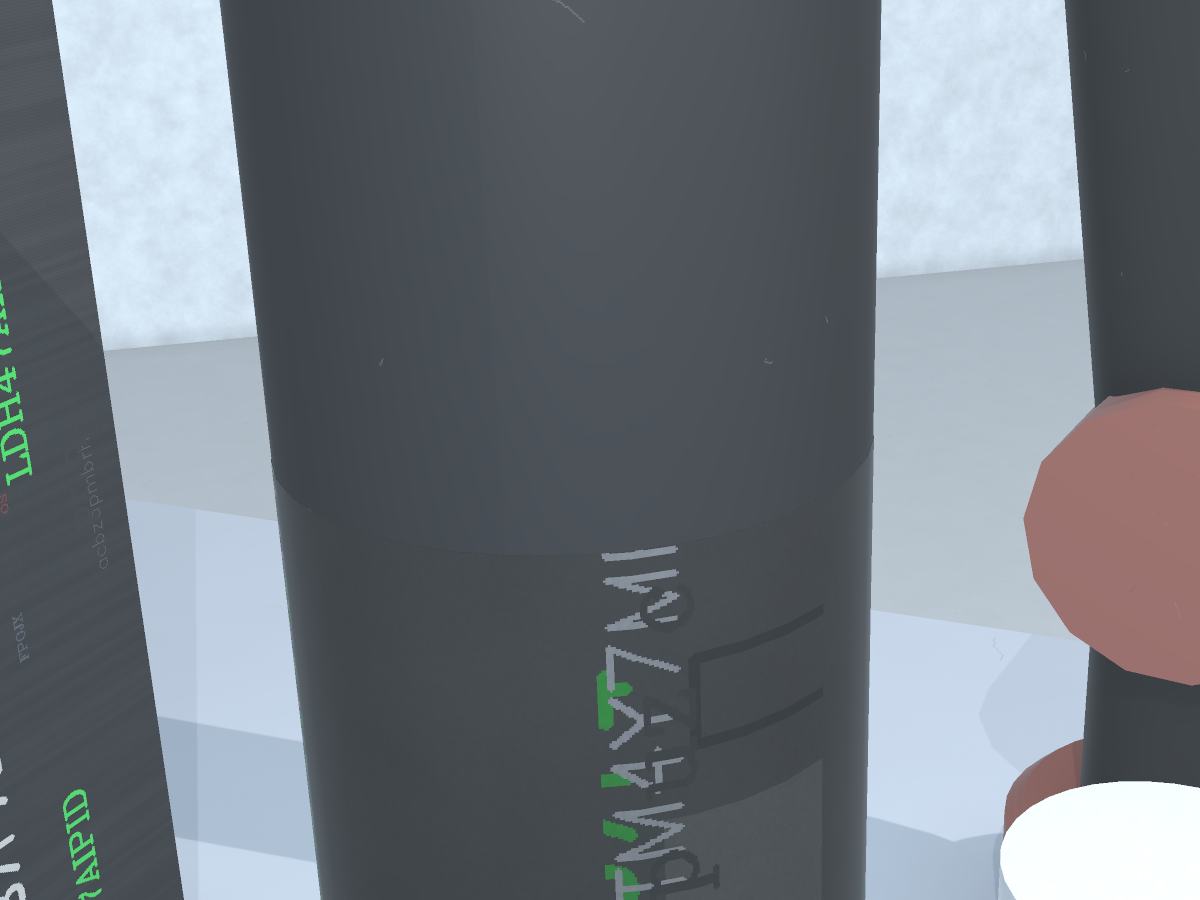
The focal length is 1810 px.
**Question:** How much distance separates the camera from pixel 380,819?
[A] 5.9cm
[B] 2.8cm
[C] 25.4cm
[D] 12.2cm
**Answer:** [C]

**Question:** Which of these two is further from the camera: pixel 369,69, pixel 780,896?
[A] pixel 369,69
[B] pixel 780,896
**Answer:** [B]

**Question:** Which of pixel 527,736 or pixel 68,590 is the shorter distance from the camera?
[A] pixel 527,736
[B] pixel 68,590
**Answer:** [A]

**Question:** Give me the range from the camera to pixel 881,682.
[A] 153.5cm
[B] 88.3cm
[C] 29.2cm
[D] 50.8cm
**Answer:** [D]

